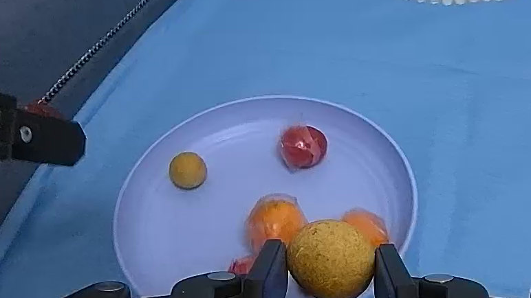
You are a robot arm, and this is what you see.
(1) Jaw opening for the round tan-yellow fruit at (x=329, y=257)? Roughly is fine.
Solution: Around 2 centimetres
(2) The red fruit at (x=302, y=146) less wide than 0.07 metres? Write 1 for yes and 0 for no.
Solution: 1
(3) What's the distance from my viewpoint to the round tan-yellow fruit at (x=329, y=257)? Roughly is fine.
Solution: Around 13 centimetres
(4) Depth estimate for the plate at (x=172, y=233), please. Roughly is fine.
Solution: Around 33 centimetres
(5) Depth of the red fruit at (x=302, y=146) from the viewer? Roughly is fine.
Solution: Around 36 centimetres
